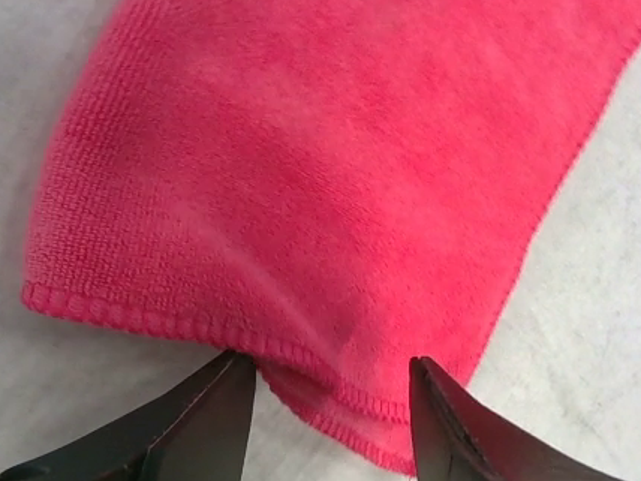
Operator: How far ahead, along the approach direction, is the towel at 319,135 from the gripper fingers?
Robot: 0.041 m
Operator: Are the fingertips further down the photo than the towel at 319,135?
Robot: yes
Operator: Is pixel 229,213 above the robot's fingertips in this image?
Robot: yes
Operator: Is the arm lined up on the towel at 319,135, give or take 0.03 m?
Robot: no
